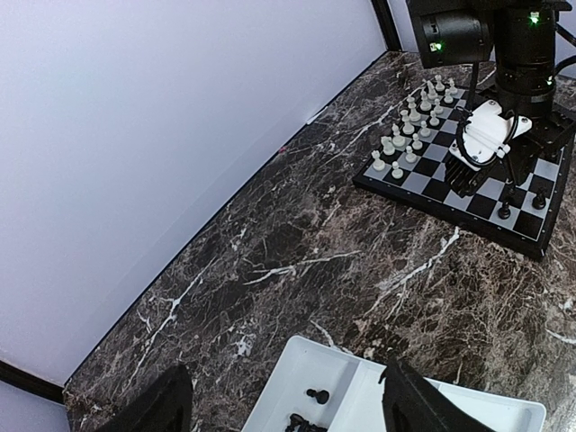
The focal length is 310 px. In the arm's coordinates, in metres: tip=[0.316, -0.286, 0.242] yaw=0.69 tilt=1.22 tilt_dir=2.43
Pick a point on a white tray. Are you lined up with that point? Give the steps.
White tray: at (309, 364)
Spot straight below the gripper: (386, 420)
Error right in the picture ≈ -0.076 m
Error up in the picture ≈ 0.074 m
Picture right, in the arm's axes = (cos(yaw), sin(yaw)) = (cos(0.69), sin(0.69)) = (0.771, 0.637)
Picture up, in the arm's axes = (-sin(yaw), cos(yaw)) = (-0.637, 0.771)
Move = error right × picture right + error up × picture up = -0.076 × (0.771, 0.637) + 0.074 × (-0.637, 0.771) = (-0.106, 0.009) m
Target = tip + move = (0.316, -0.286) + (-0.106, 0.009) = (0.210, -0.277) m
Distance to move = √((-0.106)² + 0.009²) = 0.106 m
Lined up (within 0.02 m)? 0.106 ≥ 0.02, so no
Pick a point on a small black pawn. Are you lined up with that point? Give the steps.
Small black pawn: at (505, 211)
Spot straight below the gripper: (386, 420)
Error right in the picture ≈ 0.185 m
Error up in the picture ≈ 0.178 m
Picture right, in the arm's axes = (cos(yaw), sin(yaw)) = (cos(0.69), sin(0.69)) = (0.771, 0.637)
Picture up, in the arm's axes = (-sin(yaw), cos(yaw)) = (-0.637, 0.771)
Move = error right × picture right + error up × picture up = 0.185 × (0.771, 0.637) + 0.178 × (-0.637, 0.771) = (0.029, 0.255) m
Target = tip + move = (0.316, -0.286) + (0.029, 0.255) = (0.345, -0.031) m
Distance to move = √(0.029² + 0.255²) = 0.257 m
Lined up (within 0.02 m)? 0.257 ≥ 0.02, so no
